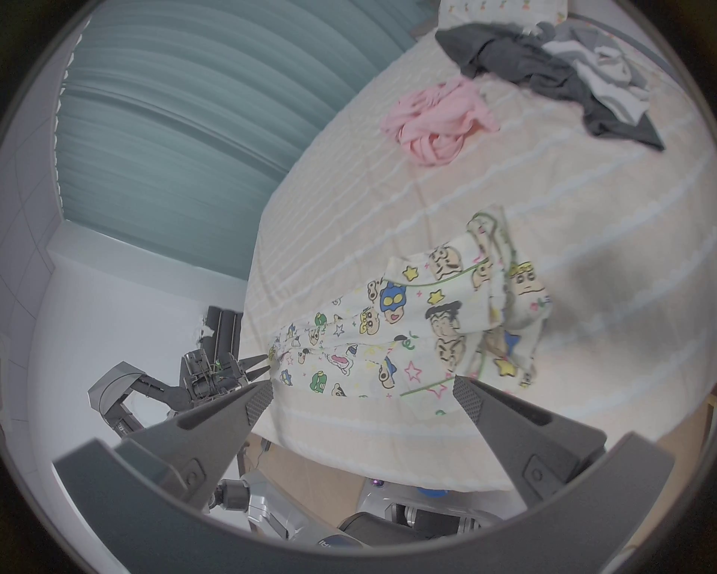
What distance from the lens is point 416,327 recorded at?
22.0 centimetres

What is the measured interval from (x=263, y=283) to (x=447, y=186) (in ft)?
2.636

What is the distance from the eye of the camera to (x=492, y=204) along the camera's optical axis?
215 mm

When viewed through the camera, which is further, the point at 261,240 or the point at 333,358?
the point at 261,240

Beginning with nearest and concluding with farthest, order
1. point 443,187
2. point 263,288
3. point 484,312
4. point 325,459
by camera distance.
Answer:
point 484,312 → point 443,187 → point 325,459 → point 263,288

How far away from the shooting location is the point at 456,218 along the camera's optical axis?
25.1 cm

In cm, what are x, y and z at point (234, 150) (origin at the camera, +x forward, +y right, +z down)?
(108.1, -90.5, -101.0)

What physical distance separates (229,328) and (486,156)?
2.598m

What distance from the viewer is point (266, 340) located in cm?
62.9

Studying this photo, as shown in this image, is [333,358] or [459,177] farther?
[333,358]

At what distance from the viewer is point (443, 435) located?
0.187 m

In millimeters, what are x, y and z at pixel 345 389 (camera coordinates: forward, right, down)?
(306, -20, 174)

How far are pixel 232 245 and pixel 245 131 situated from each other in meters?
1.239

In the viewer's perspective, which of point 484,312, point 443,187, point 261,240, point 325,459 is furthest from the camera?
point 261,240

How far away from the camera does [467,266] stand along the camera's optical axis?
7.68 inches

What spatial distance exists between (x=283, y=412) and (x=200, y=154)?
175.4 centimetres

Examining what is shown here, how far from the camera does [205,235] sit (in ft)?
5.437

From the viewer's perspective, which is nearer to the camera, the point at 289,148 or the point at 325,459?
the point at 325,459

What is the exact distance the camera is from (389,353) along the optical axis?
249 mm

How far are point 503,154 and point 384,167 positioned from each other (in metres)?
0.263

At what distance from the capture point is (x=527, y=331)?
0.490 feet

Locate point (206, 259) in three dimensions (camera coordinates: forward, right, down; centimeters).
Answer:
(193.1, -180.1, -34.0)

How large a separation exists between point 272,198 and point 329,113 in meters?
0.725
